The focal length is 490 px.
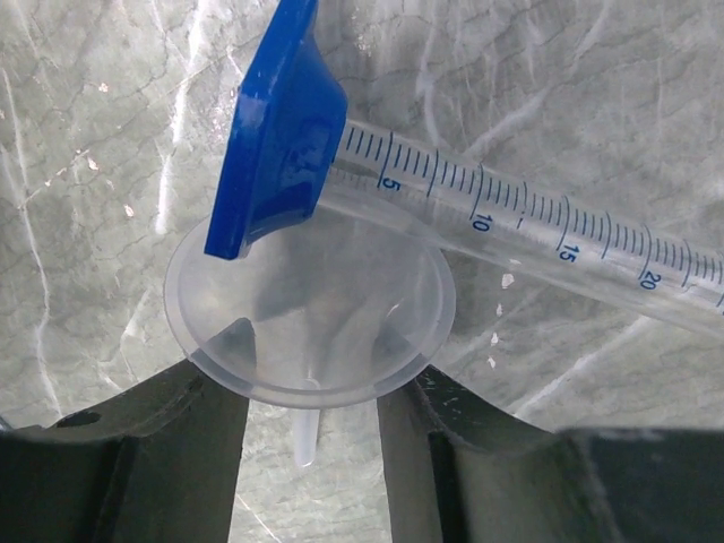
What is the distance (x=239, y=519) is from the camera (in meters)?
0.21

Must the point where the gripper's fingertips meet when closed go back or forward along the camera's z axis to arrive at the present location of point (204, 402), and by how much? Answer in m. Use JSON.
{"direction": "back", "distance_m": 0.057}

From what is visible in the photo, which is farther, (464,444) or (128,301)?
(128,301)

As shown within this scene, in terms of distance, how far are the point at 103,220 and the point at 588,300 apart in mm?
143

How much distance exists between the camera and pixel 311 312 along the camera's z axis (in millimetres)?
144

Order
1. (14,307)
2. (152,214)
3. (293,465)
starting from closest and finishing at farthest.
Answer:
1. (152,214)
2. (14,307)
3. (293,465)

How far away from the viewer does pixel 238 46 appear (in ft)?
0.38

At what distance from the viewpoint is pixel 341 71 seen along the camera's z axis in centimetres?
11.7

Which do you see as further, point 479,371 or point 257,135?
point 479,371

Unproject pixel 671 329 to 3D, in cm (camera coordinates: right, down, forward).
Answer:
(8.8, 1.7, 14.2)

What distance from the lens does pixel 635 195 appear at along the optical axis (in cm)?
12.5

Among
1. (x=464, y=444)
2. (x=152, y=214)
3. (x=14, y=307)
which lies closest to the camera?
(x=464, y=444)

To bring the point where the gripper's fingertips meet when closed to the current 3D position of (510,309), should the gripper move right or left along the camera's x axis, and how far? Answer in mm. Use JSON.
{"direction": "right", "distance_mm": 57}

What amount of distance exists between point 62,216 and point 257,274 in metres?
0.06

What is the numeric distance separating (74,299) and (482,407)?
0.14 m

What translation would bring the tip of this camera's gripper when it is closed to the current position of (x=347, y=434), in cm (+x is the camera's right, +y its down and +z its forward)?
(0.9, 4.1, 2.7)

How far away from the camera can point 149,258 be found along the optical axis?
147 mm

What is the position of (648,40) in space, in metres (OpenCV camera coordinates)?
(0.062, -0.050, 0.108)

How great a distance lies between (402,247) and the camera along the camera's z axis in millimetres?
136

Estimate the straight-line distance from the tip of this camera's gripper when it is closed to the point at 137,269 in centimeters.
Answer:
6.0

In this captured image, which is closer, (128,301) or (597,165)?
(597,165)

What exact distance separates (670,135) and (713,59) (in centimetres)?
1.7

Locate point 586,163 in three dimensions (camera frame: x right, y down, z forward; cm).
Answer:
(5.5, -2.6, 12.2)

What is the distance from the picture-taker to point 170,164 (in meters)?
0.13

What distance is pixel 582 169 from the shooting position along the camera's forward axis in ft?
0.40

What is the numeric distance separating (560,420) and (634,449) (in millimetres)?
141

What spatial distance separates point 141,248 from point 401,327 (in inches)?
3.23
